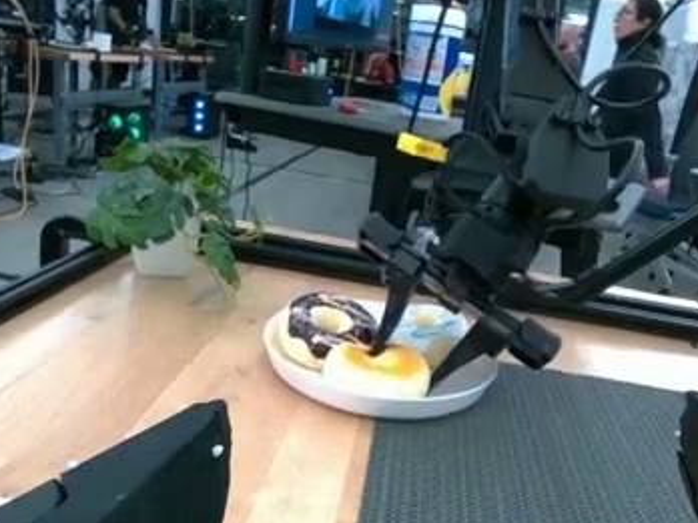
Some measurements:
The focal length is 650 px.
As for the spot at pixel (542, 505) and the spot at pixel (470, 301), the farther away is the spot at pixel (470, 301).
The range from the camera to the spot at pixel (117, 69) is 472cm.
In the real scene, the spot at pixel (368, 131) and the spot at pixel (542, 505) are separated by 84cm, point to point.
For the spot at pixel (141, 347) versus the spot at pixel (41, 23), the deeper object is the spot at pixel (41, 23).
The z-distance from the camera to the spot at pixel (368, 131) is 113cm.
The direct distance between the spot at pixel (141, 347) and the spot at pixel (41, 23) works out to 437cm.
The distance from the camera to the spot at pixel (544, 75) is 54cm.
